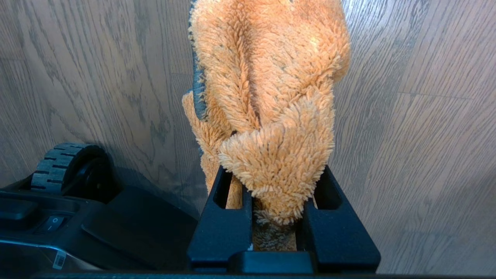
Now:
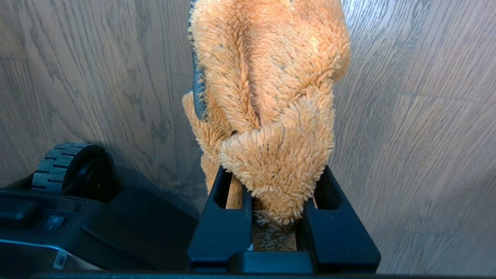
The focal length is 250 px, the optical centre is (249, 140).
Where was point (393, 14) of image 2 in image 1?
[391, 14]
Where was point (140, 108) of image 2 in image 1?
[140, 108]
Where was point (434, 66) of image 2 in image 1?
[434, 65]
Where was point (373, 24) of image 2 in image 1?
[372, 23]
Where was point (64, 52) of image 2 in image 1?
[63, 52]
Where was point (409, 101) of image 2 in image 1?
[408, 101]
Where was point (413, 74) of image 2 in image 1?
[412, 74]
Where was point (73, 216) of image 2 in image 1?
[73, 217]
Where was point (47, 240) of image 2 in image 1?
[46, 240]
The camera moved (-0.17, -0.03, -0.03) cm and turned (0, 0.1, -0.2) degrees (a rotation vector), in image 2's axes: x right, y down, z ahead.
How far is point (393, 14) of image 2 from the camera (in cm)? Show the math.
In image 1: (391, 14)
Lens distortion: small
Corrected for the turn = (391, 14) rotated by (0, -0.1, 0.2) degrees = (391, 15)
Shift in x = 391 - 393 = -2 px, too small to triangulate
Depth ≈ 32.1 cm
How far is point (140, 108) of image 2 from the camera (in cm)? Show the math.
In image 1: (140, 108)
Lens distortion: small
Corrected for the turn = (140, 108) rotated by (0, -0.1, 0.2) degrees = (140, 108)
Shift in x = 140 - 140 = 0 px, too small to triangulate
Depth ≈ 42.3 cm
